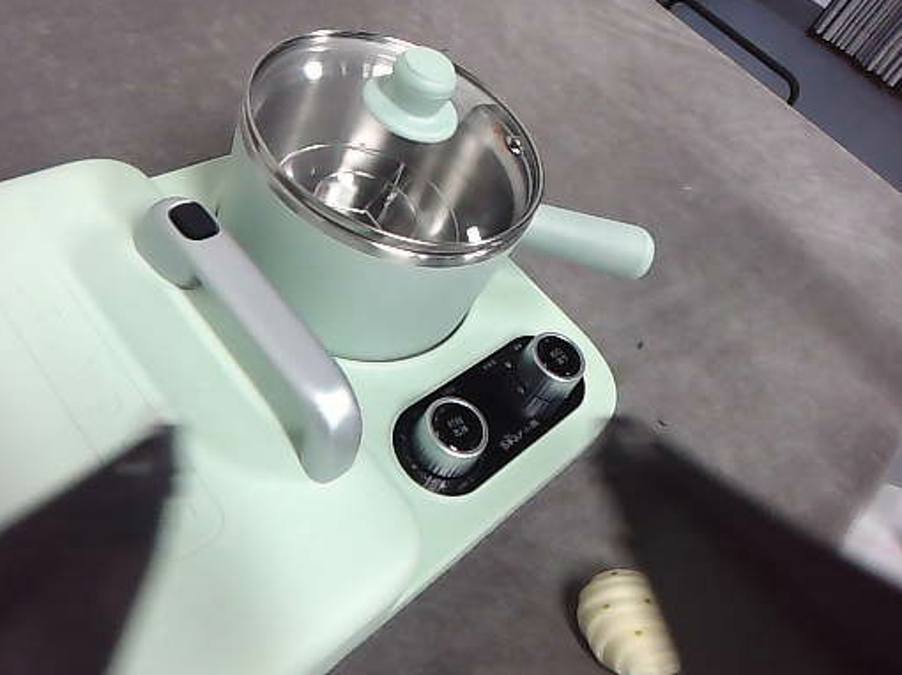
If the steamer located at (x=391, y=188) slid steadily leftward across the picture while the swirled bun located at (x=623, y=622) stayed put, would their side-to-side gap shrink at first?
Options: yes | no
-> no
Horizontally speaking, is the swirled bun located at (x=623, y=622) between the steamer located at (x=391, y=188) and the left edge of the image?
Options: no | yes
-> no
With y measured upward from the image's bottom edge, which of the swirled bun located at (x=623, y=622) or the steamer located at (x=391, y=188) comes first when sorting by y descending?
Options: the swirled bun | the steamer
-> the steamer
After mirroring the image left-to-right, which would appear higher, the steamer located at (x=391, y=188) or the swirled bun located at (x=623, y=622)?
Options: the steamer | the swirled bun
-> the steamer
